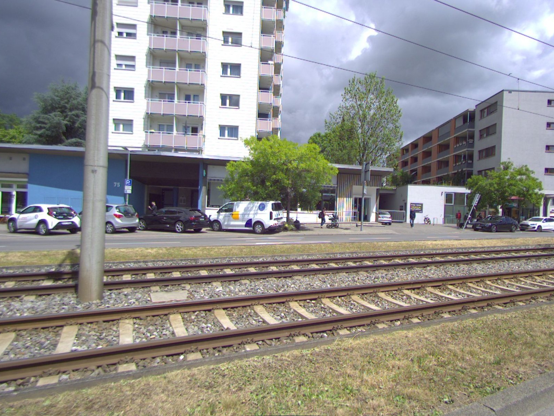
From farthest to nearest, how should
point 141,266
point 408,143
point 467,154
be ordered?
1. point 408,143
2. point 467,154
3. point 141,266

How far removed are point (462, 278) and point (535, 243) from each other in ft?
39.7

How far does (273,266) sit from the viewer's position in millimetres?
9250

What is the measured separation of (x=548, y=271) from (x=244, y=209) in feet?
50.9

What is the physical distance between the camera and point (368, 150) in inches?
1831

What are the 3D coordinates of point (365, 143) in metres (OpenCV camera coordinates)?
(12.39, -8.68, 47.49)

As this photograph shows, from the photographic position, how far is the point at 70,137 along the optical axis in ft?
161

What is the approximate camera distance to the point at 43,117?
4729 cm

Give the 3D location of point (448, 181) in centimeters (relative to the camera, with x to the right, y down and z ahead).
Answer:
(2647, -397, 5137)

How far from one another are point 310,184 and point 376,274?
16347mm

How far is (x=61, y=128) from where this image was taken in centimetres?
4857

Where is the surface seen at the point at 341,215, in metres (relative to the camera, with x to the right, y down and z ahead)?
(5.79, 0.61, 30.06)

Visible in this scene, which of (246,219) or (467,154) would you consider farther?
(467,154)

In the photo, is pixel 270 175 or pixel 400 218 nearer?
pixel 270 175

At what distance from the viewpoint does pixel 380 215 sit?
1404 inches

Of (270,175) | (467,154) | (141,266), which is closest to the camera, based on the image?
(141,266)

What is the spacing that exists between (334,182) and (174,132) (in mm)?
14844

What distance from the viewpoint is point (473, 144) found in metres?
48.4

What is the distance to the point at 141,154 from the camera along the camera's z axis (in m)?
27.0

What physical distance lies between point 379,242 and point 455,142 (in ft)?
148

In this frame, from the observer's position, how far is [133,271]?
8408 mm

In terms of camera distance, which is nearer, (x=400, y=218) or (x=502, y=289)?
(x=502, y=289)

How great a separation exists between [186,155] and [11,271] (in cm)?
2023
